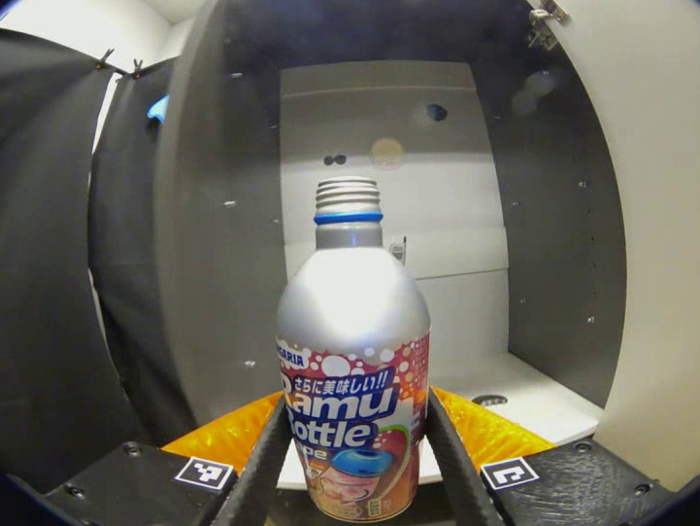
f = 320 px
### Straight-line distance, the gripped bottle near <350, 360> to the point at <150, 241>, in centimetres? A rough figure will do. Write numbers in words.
Seventy-four centimetres

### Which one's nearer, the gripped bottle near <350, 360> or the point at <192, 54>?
The gripped bottle near <350, 360>

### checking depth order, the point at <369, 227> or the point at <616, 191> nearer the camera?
The point at <369, 227>

